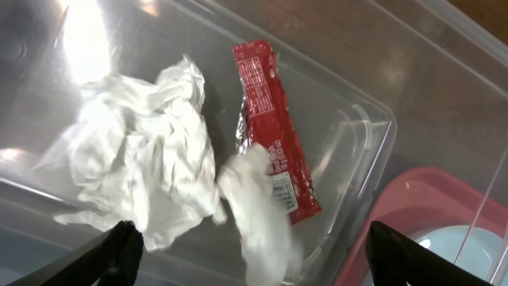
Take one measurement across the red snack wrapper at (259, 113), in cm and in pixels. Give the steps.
Physical size ≈ 12.9 cm
Edges: (239, 45), (292, 223)
Size in pixels = √((292 − 239)² + (223 − 45)²) = 186 px
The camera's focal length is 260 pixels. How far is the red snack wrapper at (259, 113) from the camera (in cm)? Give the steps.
Depth = focal length × physical size / size in pixels = 260 × 12.9 / 186 = 18.0 cm
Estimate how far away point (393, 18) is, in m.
0.216
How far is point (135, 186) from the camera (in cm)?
14.7
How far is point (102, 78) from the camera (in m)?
0.165
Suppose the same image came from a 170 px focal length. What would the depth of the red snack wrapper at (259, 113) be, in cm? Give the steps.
Depth = focal length × physical size / size in pixels = 170 × 12.9 / 186 = 11.8 cm
